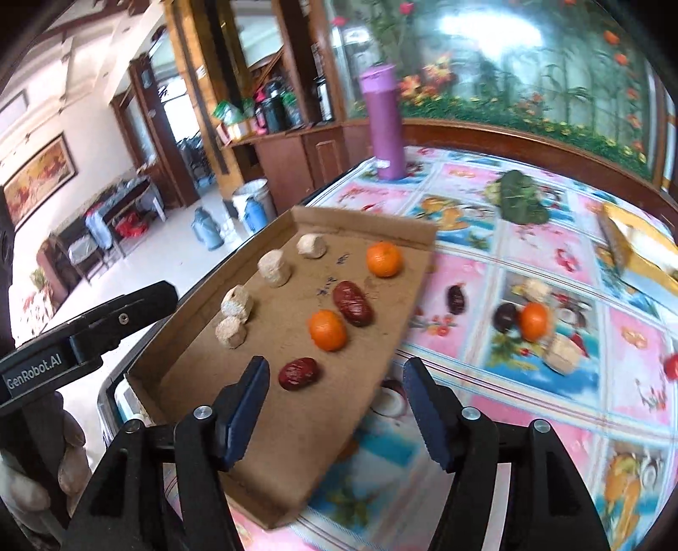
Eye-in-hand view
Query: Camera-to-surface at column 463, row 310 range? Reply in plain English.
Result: The surface at column 463, row 310 has a depth from the camera of 8.6 in.
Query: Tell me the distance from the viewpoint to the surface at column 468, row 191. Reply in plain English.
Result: The surface at column 468, row 191 lies at roughly 15.0 in from the camera.
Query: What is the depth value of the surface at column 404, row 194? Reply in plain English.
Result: The distance from the camera to the surface at column 404, row 194 is 15.8 in.
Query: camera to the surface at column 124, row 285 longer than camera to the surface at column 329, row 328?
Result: Yes
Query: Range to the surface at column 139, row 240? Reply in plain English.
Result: The z-distance from the camera to the surface at column 139, row 240 is 109.4 in.
